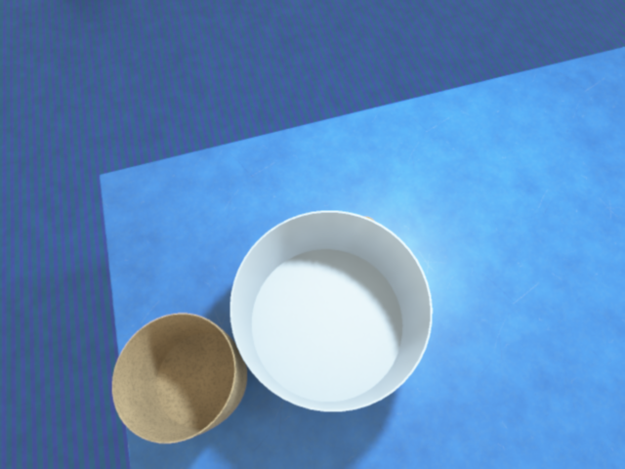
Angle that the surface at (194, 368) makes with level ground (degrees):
0 deg
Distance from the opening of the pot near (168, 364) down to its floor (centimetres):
12 cm
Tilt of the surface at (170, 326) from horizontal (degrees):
89 deg
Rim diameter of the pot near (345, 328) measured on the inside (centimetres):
25 cm
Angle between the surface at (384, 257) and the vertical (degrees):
3 deg
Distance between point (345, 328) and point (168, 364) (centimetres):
27 cm
